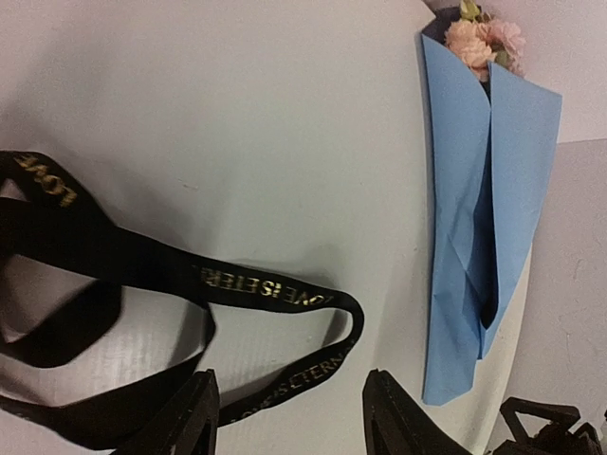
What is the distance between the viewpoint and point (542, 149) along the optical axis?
1.058 feet

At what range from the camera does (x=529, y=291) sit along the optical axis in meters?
0.582

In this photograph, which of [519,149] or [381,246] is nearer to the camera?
[381,246]

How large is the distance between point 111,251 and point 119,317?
37 mm

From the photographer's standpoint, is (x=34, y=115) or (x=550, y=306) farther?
(x=550, y=306)

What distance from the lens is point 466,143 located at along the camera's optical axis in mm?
295

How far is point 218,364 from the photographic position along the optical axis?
0.181 m

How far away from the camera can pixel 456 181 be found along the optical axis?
297mm

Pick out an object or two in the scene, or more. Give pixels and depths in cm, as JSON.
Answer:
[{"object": "ribbon", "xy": [242, 282], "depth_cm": 18.5}, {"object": "flowers", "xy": [479, 40], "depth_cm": 30.8}, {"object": "table", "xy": [238, 114], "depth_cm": 19.2}]

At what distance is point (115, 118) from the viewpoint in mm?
149

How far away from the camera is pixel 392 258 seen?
274 mm

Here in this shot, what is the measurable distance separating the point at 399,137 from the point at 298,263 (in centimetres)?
15.9

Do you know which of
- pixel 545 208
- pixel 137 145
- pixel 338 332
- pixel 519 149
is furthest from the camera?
pixel 545 208

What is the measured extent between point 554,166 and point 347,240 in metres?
0.699

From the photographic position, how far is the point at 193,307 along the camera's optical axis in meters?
0.174

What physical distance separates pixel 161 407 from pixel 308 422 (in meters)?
0.122

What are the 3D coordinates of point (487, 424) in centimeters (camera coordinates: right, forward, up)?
(38.7, 48.1, -40.7)

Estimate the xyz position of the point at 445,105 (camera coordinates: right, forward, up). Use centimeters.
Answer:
(15.4, 29.4, 12.0)
